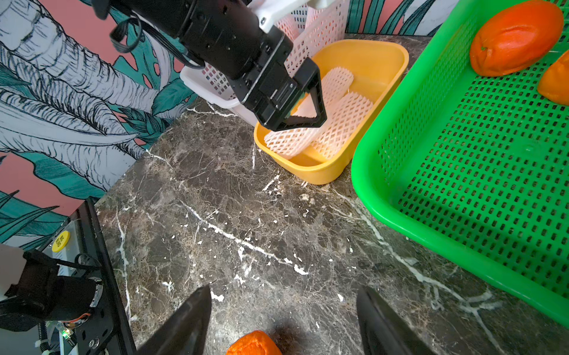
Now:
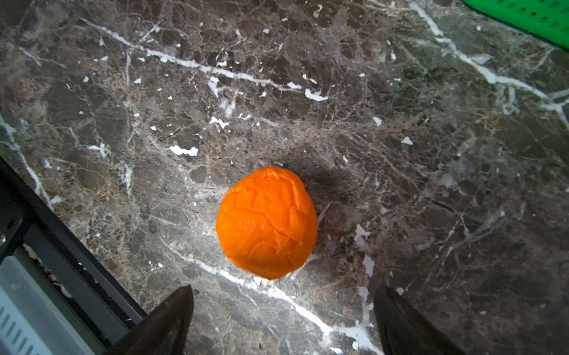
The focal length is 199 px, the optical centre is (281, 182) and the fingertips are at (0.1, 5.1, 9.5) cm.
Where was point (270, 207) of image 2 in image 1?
out of view
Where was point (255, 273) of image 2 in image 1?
out of view
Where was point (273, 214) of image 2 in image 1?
out of view
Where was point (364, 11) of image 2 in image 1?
[333, 217]
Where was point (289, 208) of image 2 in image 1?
out of view
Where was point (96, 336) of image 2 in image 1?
out of view
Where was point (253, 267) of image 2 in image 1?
out of view
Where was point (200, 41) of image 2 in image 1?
[238, 222]
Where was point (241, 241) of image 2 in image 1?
out of view
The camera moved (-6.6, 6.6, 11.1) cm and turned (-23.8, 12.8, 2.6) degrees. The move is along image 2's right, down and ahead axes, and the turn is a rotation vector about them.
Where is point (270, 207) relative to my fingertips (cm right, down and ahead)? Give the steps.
Same point in image 1: out of view, so can't triangulate
Depth by eye ≈ 11.2 cm
Right of the camera = (x - centre x) · depth / focal length = (270 - 281) · 11.2 / 199 = -0.6 cm
Down from the camera = (y - centre y) · depth / focal length = (207 - 182) · 11.2 / 199 = 1.4 cm
From the fingertips = (right, down, depth) - fingertips = (-0.6, 1.4, 11.2) - (0.1, 5.1, 9.5) = (-0.7, -3.7, 1.7) cm
Would closing now pinch that exact spot? no
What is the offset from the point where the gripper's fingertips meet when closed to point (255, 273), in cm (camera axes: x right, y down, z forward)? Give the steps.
Same point in image 1: out of view, so can't triangulate
Depth by eye ≈ 12.3 cm
Right of the camera ≈ -1.6 cm
Down from the camera ≈ 5.2 cm
From the fingertips = (right, down, depth) - fingertips = (-1.6, 5.2, 12.3) - (0.1, 5.1, 9.5) = (-1.7, 0.1, 2.8) cm
Would closing now pinch that exact spot? no
